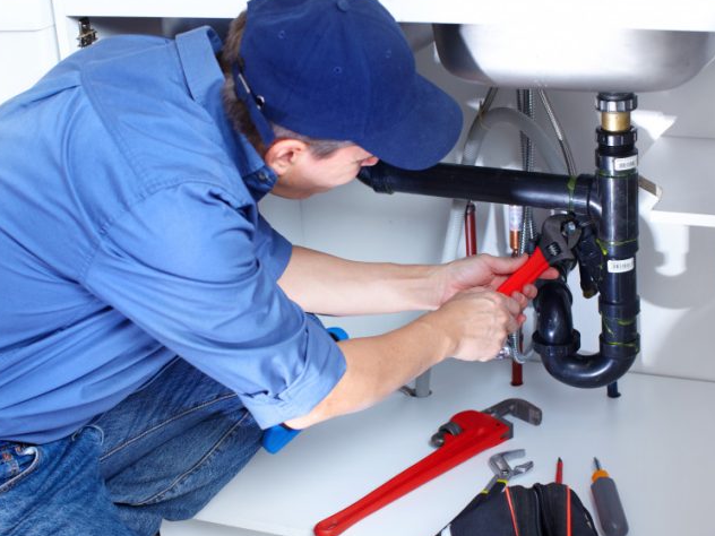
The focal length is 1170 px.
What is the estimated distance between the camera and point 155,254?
1.06 m

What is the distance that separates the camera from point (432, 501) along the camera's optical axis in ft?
5.23

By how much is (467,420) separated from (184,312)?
0.76 meters

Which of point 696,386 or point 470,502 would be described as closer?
point 470,502

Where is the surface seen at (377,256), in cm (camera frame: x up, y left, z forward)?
(2, -3, 203)

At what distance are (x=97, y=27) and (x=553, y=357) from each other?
0.76 meters

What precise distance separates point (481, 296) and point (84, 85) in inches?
20.8

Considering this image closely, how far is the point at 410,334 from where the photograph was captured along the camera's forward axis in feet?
4.31

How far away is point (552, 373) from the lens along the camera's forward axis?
1.60 m

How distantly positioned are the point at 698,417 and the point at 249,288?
936 millimetres

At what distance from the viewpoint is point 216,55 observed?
1.19 metres

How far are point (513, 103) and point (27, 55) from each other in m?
0.73

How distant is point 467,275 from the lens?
156 centimetres

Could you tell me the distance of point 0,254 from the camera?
1.15 meters

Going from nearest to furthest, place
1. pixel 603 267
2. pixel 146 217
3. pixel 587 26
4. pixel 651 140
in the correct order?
pixel 146 217
pixel 587 26
pixel 603 267
pixel 651 140

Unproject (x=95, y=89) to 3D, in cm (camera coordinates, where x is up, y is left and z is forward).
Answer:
(17, 25, 112)

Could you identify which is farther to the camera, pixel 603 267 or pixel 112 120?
pixel 603 267

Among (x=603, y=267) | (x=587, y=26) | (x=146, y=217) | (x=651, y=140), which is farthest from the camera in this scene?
(x=651, y=140)

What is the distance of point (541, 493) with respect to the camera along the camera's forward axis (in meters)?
1.37

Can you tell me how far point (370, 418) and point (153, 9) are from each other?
740mm

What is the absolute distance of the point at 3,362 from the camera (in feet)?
3.95

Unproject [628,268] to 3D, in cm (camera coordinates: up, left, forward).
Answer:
(0, -34, 147)
